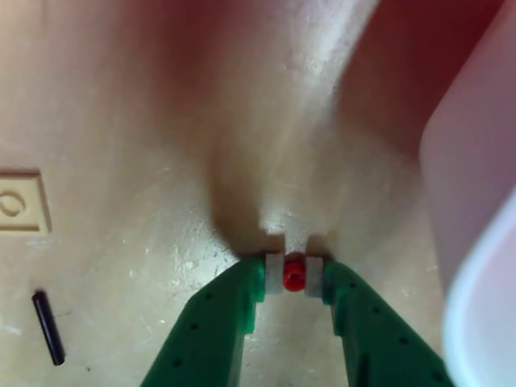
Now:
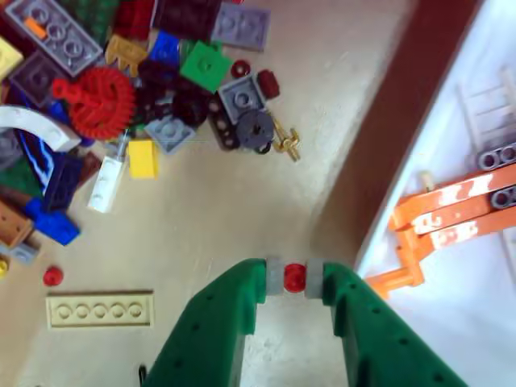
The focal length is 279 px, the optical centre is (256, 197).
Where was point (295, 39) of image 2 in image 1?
out of view
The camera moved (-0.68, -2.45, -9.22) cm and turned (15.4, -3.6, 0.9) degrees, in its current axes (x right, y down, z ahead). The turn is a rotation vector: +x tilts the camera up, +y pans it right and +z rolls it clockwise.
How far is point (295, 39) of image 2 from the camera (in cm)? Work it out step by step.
Same point in image 1: out of view, so can't triangulate
Depth ≈ 12.9 cm
